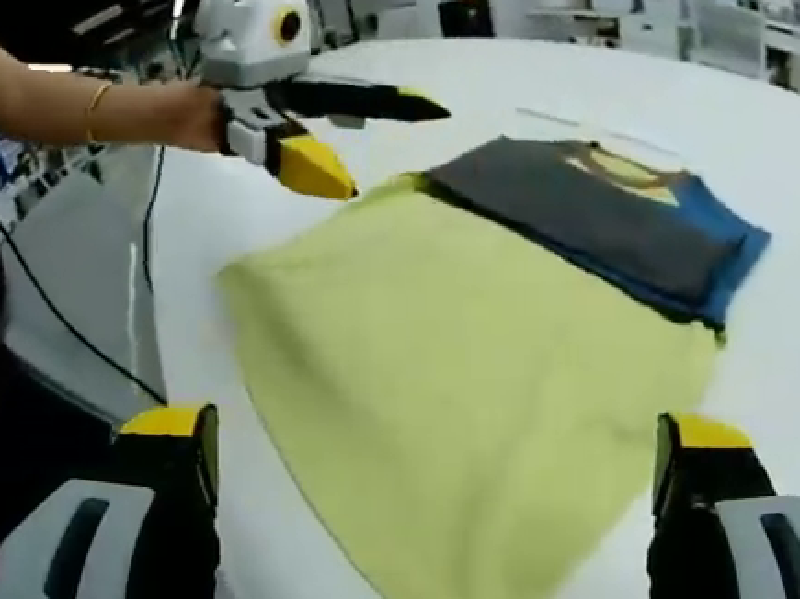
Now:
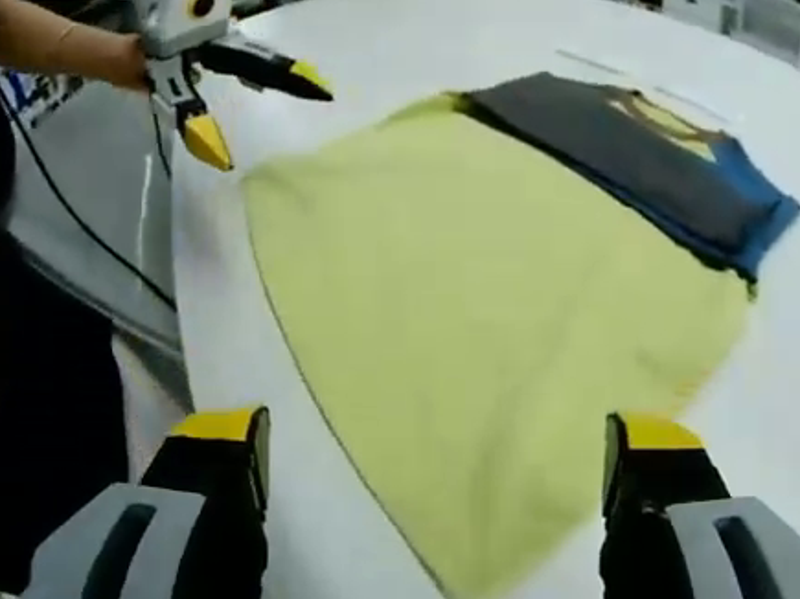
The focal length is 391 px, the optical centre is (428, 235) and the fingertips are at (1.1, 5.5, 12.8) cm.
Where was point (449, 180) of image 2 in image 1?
[411, 268]
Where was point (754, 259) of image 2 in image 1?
[722, 305]
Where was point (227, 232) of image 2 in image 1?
[208, 333]
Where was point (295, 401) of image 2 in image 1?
[283, 493]
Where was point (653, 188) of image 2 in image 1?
[612, 246]
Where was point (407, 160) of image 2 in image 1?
[370, 251]
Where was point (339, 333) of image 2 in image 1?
[317, 430]
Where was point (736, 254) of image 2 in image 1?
[701, 305]
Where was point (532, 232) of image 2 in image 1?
[493, 313]
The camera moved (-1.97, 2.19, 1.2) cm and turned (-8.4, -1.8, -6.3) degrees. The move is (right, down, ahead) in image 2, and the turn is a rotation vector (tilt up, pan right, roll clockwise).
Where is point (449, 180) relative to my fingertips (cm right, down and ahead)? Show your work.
Match in image 1: (411, 268)
Lens distortion: small
Without the rotation = (411, 268) rotated by (8.4, 1.8, 6.3) degrees = (423, 209)
Shift in y = 209 − 180 = 29 px
Pixels from centre = 209 − 235 = -26 px
Depth = (focal length × move down − pixels from centre × move ahead) ÷ shift = (391 × 2.19 − (-26) × 1.2) ÷ 29 = (856.29 − (-31.2)) ÷ 29 = 887.49 ÷ 29 = 30.6 cm
Right of the camera = (x − centre x) × depth ÷ focal length = (449 − 428) × 30.6 ÷ 391 = 1.6 cm
Down from the camera = (y − centre y) × depth ÷ focal length = (180 − 235) × 30.6 ÷ 391 = -4.3 cm
Offset = (right, down, depth) − fingertips = (1.6, -4.3, 30.6) − (1.1, 5.5, 12.8) = (0.5, -9.8, 17.8) cm
Between the fingers? no
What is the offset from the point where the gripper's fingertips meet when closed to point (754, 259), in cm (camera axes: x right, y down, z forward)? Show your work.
Match in image 1: (722, 305)
Lens distortion: too large to triangulate
Estimated depth ≈ 19.3 cm
Right of the camera ≈ 21.7 cm
Down from the camera ≈ 1.6 cm
Offset = (right, down, depth) − fingertips = (21.7, 1.6, 19.3) − (1.1, 5.5, 12.8) = (20.6, -3.9, 6.5) cm
Between the fingers? no
